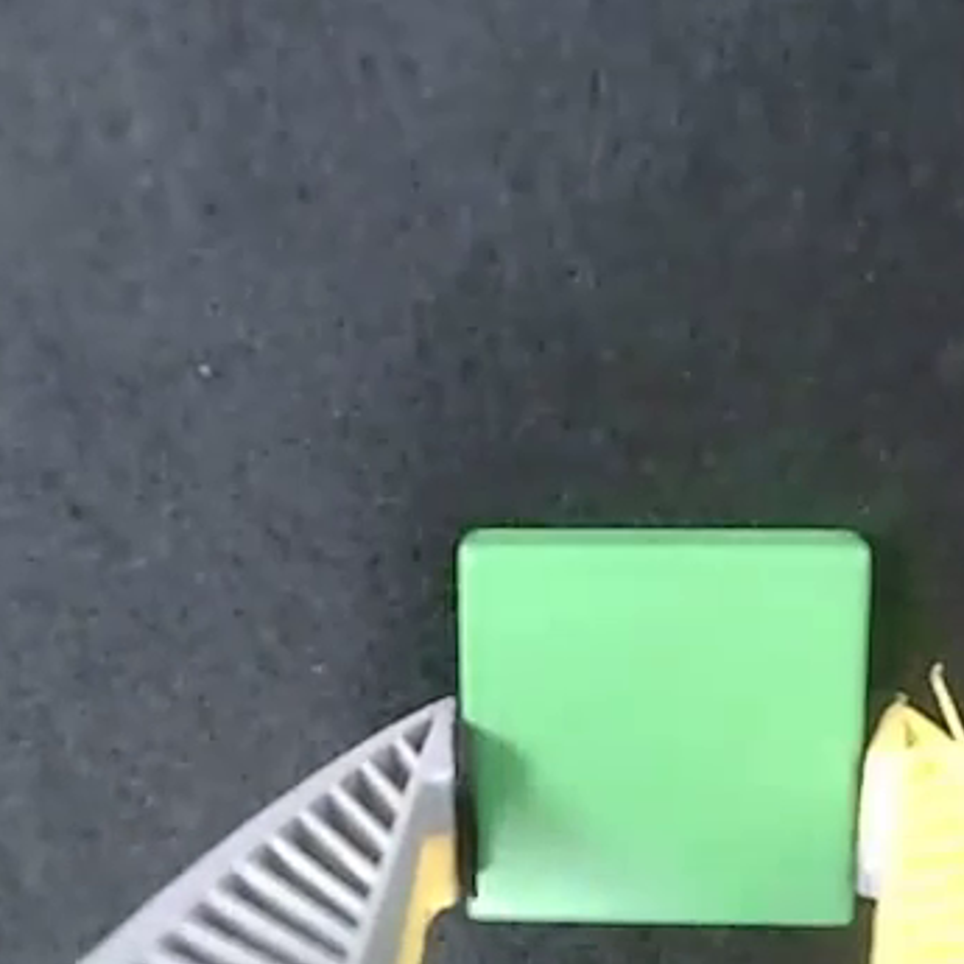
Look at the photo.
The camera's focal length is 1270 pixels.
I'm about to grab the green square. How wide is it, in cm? 3.3
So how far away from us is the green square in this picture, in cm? 10.7
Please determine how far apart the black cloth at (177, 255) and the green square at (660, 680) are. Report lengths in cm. 5.2
